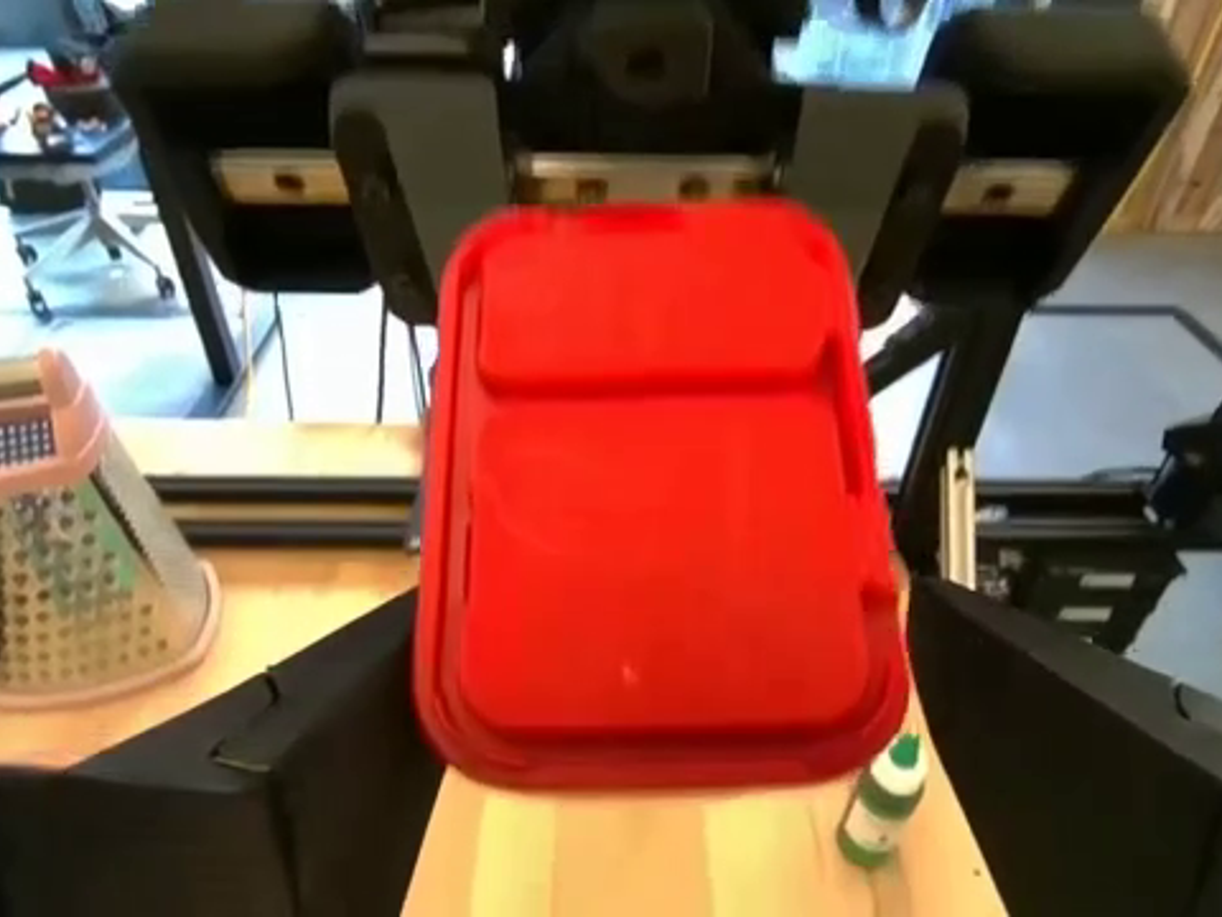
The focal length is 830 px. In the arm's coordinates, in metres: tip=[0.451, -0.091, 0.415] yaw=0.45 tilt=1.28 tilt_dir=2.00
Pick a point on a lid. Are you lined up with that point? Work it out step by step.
Lid: at (663, 648)
Spot straight below the gripper: (687, 610)
Error right in the picture ≈ -0.006 m
Error up in the picture ≈ -0.025 m
Picture right, in the arm's axes = (cos(yaw), sin(yaw)) = (cos(0.45), sin(0.45)) = (0.900, 0.435)
Picture up, in the arm's axes = (-sin(yaw), cos(yaw)) = (-0.435, 0.900)
Move = error right × picture right + error up × picture up = -0.006 × (0.900, 0.435) + (-0.025) × (-0.435, 0.900) = (0.005, -0.025) m
Target = tip + move = (0.451, -0.091) + (0.005, -0.025) = (0.456, -0.116) m
Length of the move = √(0.005² + (-0.025)²) = 0.025 m
Lined up (within 0.02 m)? 0.025 ≥ 0.02, so no
